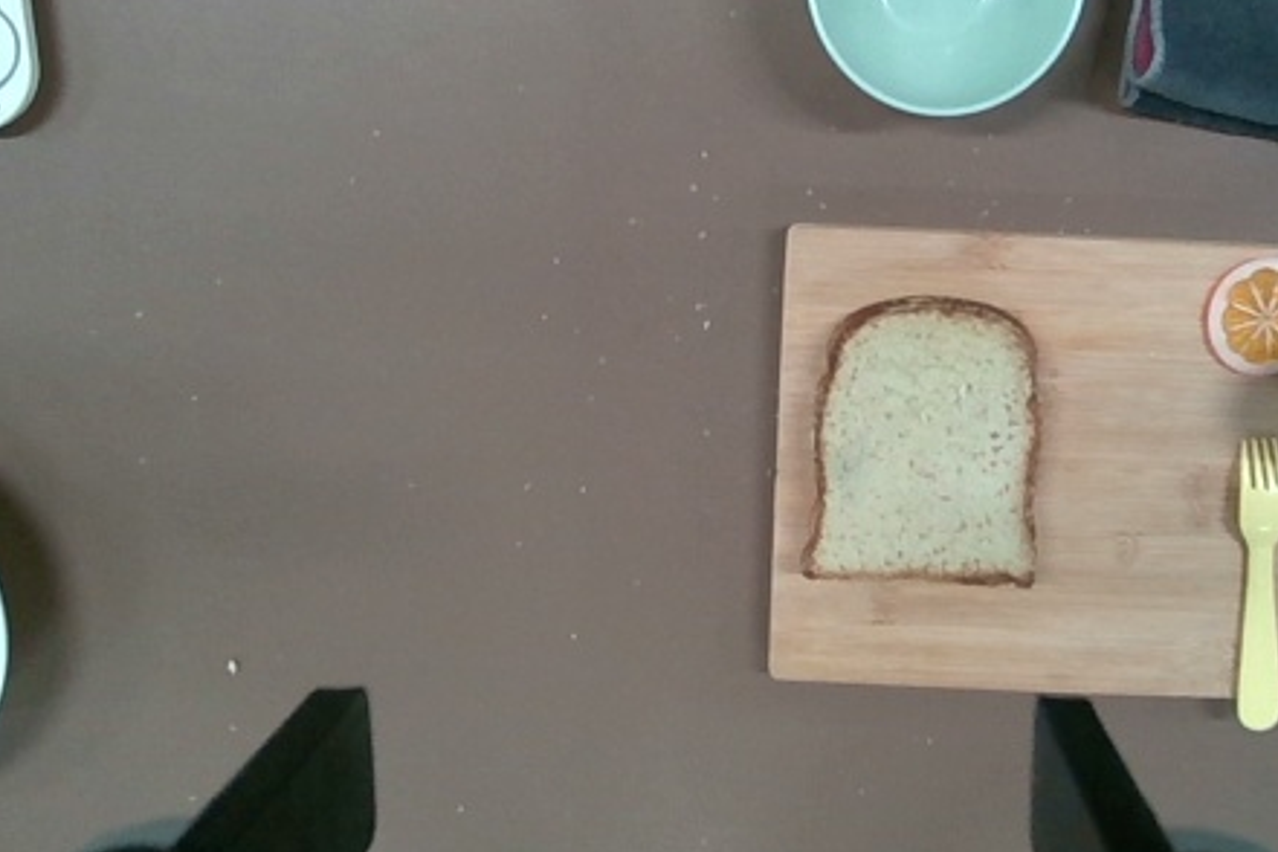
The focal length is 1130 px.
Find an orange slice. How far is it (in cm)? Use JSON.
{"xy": [1264, 311], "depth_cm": 53.8}
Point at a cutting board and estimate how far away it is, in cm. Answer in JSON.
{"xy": [1131, 607], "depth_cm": 57.4}
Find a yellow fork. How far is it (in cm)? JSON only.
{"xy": [1264, 505], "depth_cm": 55.0}
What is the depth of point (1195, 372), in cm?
54.8
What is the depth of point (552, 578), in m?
0.59
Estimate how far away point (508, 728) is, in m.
0.61
